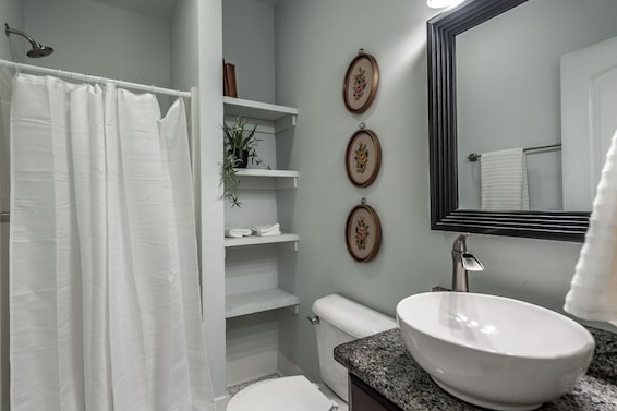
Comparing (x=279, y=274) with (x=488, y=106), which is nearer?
(x=488, y=106)

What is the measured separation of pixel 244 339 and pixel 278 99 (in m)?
1.85

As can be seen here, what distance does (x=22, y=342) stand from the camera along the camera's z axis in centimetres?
125

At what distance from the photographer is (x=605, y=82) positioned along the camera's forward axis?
84 cm

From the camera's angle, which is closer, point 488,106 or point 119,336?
point 488,106

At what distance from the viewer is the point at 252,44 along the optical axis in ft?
7.59

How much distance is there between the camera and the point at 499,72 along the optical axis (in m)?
1.07

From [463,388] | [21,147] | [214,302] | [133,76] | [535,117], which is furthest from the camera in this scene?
[133,76]

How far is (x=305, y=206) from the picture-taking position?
6.76 ft

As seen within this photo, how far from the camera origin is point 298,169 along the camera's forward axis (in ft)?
7.00

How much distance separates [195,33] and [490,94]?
5.01 ft

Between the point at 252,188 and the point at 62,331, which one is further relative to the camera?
the point at 252,188

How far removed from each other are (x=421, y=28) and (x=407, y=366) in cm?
128

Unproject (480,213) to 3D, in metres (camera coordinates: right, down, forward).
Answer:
(0.60, 0.03, 1.09)

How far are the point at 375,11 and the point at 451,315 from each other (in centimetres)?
142

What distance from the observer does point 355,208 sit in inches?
64.8

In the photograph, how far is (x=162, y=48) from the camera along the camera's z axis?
222 cm

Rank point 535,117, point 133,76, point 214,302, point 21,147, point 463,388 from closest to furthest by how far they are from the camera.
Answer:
point 463,388, point 535,117, point 21,147, point 214,302, point 133,76

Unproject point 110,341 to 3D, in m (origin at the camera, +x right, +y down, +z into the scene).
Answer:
(-0.91, 0.63, 1.34)

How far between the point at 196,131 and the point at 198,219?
1.67 ft

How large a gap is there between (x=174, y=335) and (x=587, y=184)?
1.75 m

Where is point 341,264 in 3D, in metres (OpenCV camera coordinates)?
(0.19, 0.34, 1.77)

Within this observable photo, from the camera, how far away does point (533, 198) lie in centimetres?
98
